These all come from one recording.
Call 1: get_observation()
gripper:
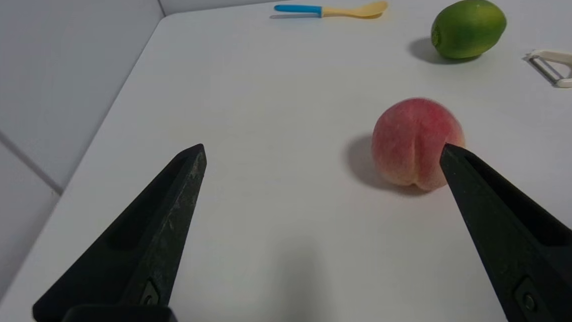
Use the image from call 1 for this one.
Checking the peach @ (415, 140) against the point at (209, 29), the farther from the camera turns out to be the point at (209, 29).
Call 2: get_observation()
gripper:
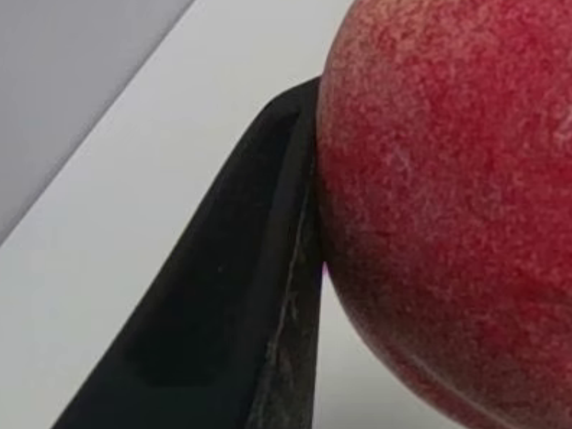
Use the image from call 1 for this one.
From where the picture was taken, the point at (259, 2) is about 0.55 m away.
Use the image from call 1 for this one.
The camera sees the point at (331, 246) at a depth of 0.25 m.
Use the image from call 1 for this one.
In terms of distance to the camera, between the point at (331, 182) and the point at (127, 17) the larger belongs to the point at (127, 17).
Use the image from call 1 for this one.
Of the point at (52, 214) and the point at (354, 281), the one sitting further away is the point at (52, 214).
